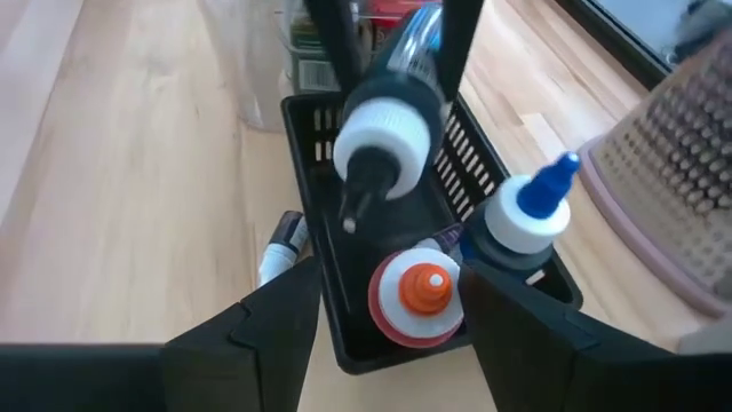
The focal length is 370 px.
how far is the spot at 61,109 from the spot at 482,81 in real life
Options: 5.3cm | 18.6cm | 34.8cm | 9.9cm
34.8cm
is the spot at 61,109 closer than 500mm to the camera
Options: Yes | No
Yes
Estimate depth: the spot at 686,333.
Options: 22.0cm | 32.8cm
22.0cm
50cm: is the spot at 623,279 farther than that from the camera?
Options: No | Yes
No
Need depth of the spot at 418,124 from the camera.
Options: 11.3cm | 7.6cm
11.3cm
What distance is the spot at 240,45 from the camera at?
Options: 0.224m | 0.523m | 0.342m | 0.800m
0.224m
